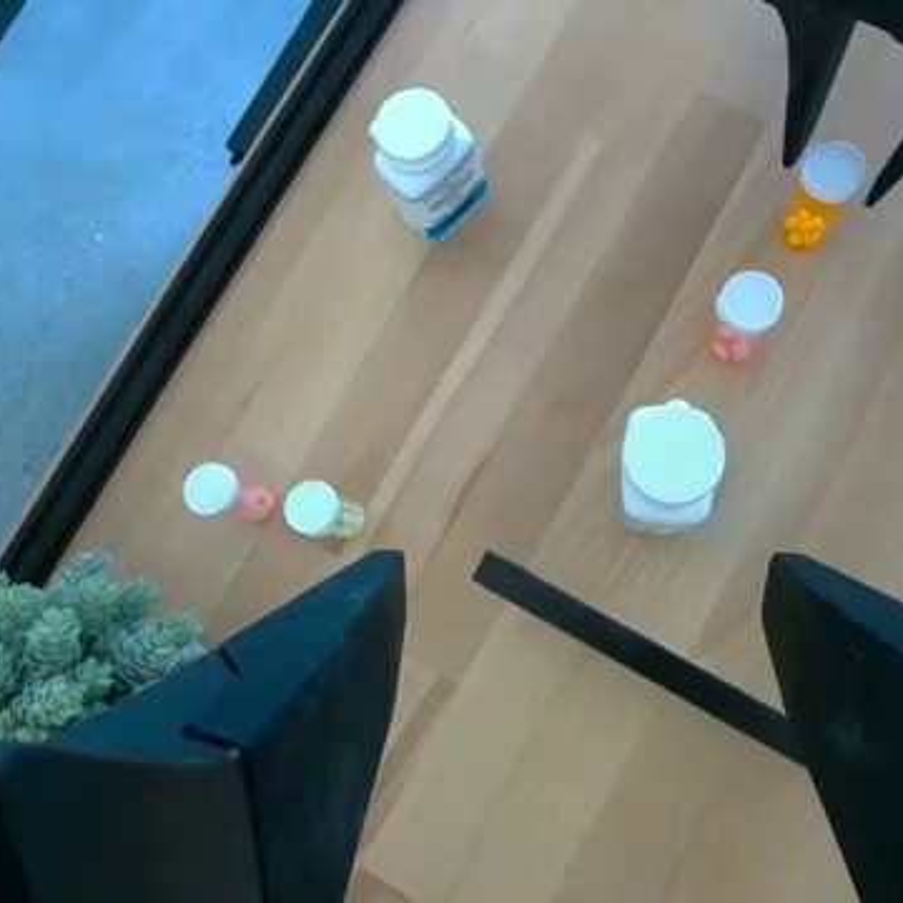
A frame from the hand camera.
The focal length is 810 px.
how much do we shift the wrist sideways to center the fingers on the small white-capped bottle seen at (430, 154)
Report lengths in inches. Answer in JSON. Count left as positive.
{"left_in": 2.1}
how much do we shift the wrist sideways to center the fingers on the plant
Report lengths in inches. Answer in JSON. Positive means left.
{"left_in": 8.1}
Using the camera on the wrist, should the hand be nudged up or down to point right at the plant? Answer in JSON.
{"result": "down"}
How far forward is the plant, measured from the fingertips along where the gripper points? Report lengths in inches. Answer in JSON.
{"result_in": 7.5}
